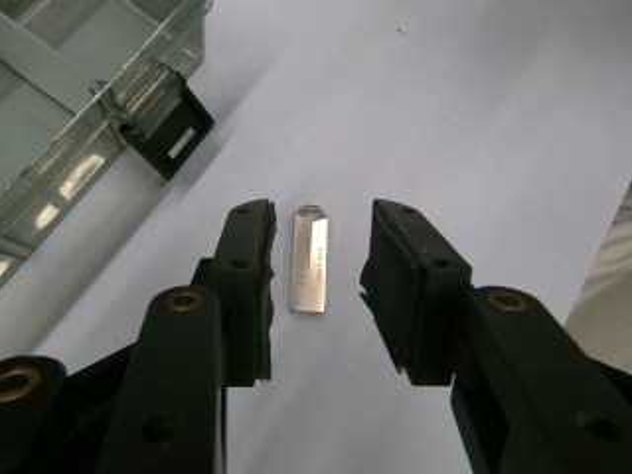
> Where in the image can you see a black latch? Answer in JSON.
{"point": [172, 141]}
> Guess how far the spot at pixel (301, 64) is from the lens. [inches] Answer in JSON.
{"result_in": 6.9}
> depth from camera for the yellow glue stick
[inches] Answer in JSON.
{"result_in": null}
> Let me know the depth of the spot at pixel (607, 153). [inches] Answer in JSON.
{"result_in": 7.8}
